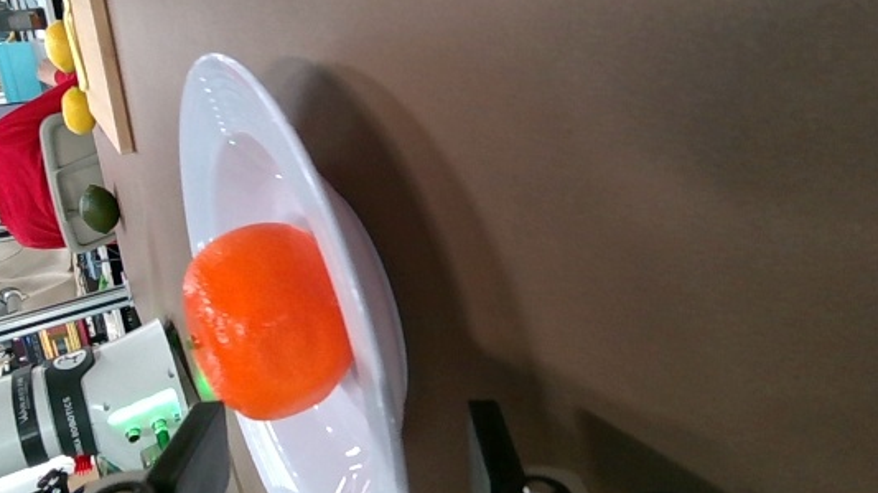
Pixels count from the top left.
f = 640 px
Prompt: If the camera pans right, does the orange at column 270, row 320 leave the frame later or earlier than whatever is at the centre right now? Answer in JSON.
Response: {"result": "earlier"}

Prompt: A card covers exactly one half of the image, left or right. Which half must it be if the orange at column 270, row 320 is showing? Answer in JSON.
Response: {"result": "right"}

Prompt: If a marble started at the plate at column 233, row 134 and rolled straight toward the right edge of the photo, would it cross the photo's centre line? Answer in JSON.
Response: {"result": "yes"}

Prompt: Suppose the photo fades out column by column, beginning on the right. Is the plate at column 233, row 134 gone before the middle of the picture? Answer in JSON.
Response: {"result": "no"}

